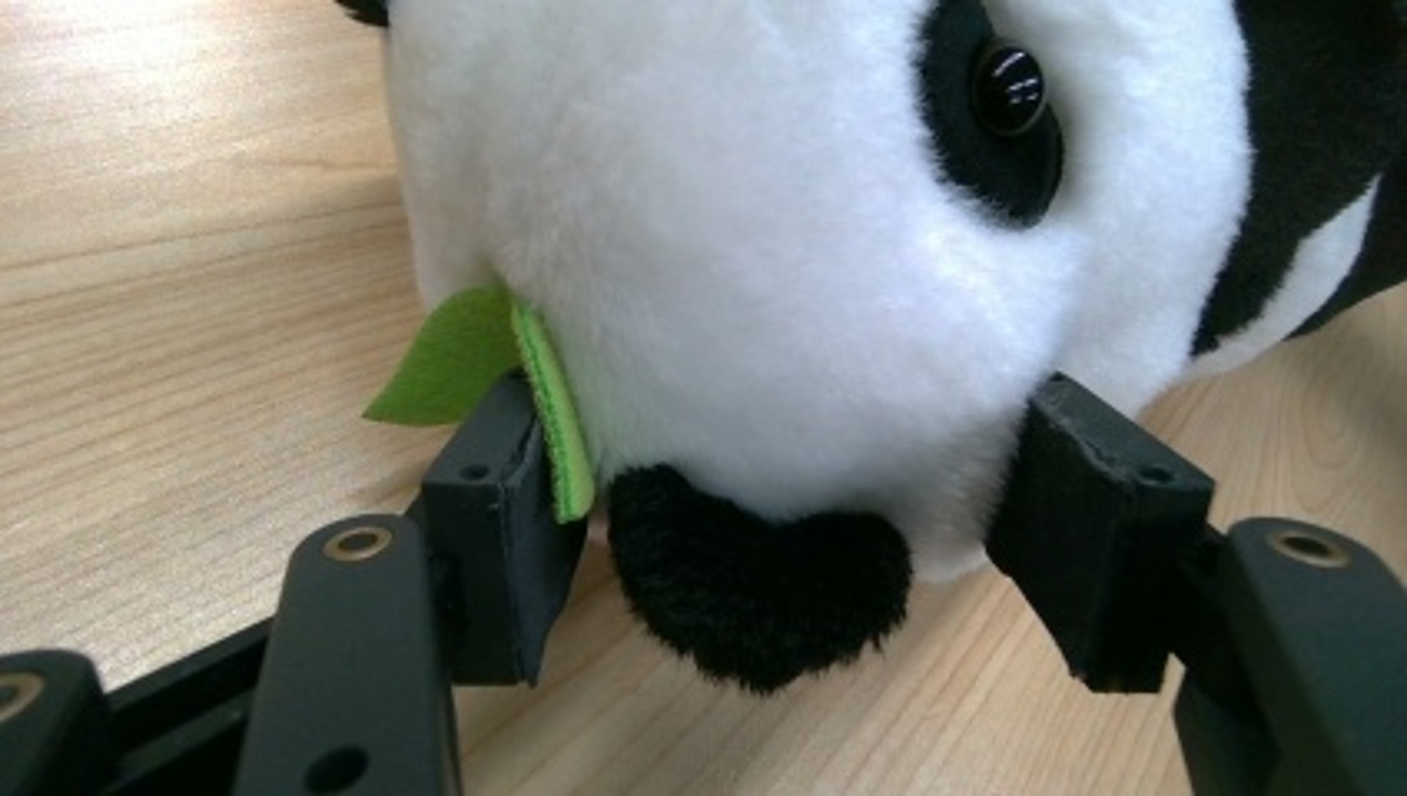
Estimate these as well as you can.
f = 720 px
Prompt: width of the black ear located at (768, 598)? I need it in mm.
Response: Around 19 mm.

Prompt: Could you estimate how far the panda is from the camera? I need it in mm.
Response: Around 82 mm.

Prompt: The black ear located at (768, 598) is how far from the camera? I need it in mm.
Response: Around 87 mm.

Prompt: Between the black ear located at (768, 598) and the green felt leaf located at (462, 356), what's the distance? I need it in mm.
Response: Around 52 mm.

